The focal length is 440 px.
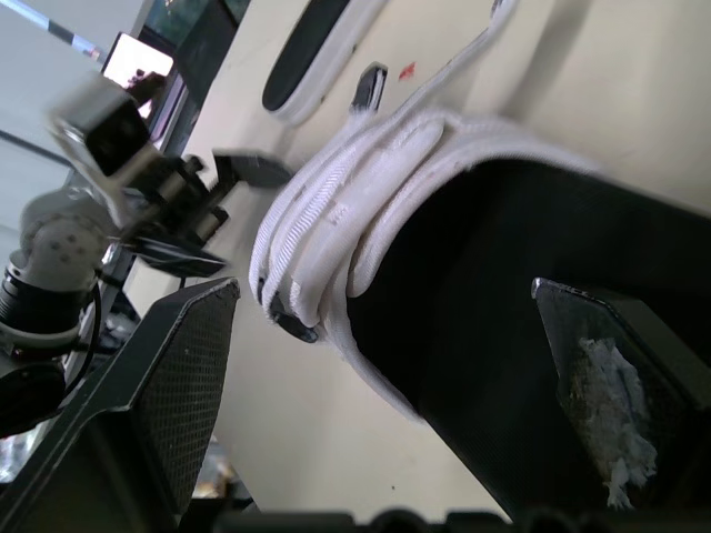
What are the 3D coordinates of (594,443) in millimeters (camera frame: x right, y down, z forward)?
(43, 32, 78)

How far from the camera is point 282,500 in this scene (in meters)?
0.214

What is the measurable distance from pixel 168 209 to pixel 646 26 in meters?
0.263

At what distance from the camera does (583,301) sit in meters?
0.082

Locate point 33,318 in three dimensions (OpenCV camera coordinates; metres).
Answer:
(-0.252, 0.039, 0.334)

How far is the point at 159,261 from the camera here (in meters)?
0.284

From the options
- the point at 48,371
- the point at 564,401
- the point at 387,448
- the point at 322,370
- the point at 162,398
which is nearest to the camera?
the point at 162,398

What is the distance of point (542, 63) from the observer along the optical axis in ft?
0.574

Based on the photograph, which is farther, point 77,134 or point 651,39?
point 77,134

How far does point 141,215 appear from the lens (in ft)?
0.921

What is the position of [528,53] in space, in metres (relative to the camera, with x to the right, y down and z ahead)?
(0.072, -0.091, 0.183)

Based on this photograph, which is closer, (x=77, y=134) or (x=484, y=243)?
(x=484, y=243)

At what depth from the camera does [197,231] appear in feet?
0.977

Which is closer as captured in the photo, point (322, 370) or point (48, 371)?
point (322, 370)

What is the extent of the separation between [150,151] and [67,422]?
259 millimetres

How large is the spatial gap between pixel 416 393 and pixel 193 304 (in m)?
0.079

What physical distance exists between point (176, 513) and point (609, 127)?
15.9 centimetres

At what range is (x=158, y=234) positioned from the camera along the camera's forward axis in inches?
10.99

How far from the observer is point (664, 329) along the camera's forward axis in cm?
7.0

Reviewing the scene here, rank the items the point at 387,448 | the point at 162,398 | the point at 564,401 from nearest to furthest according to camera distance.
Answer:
the point at 162,398, the point at 564,401, the point at 387,448

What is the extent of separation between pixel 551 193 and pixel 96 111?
25.2 cm

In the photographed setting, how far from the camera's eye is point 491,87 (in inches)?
7.64

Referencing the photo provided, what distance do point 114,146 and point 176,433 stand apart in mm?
242
